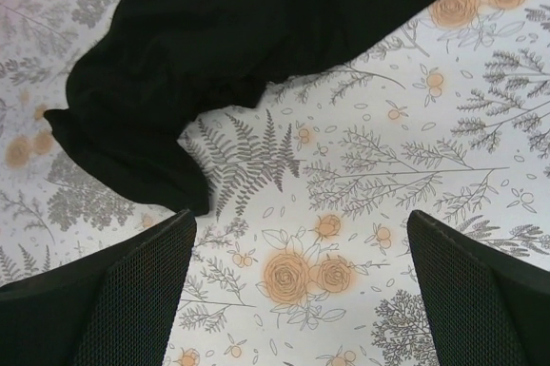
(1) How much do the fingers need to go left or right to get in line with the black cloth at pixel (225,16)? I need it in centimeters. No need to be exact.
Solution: 6 centimetres left
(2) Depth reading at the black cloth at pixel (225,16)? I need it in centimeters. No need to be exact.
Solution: about 30 centimetres
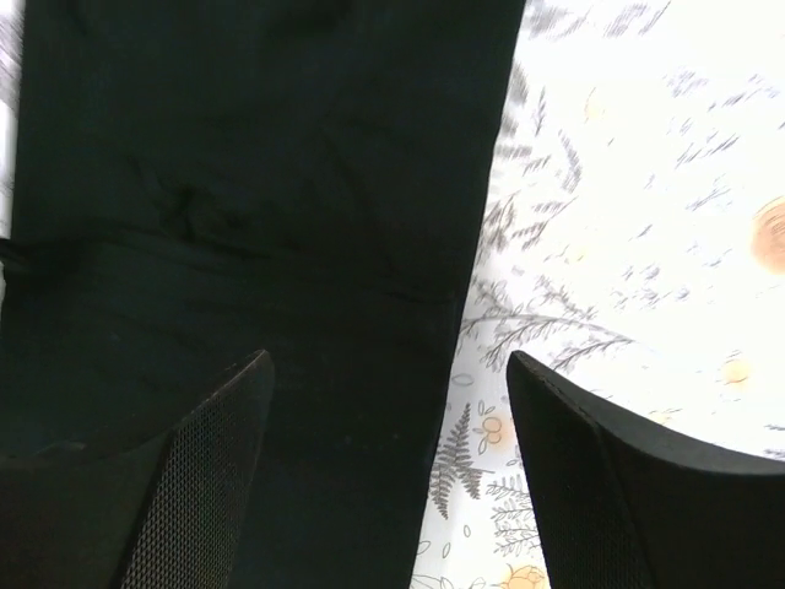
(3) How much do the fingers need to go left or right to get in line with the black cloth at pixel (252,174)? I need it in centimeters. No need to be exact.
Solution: 7 centimetres left
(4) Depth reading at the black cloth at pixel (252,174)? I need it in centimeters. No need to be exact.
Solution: about 23 centimetres
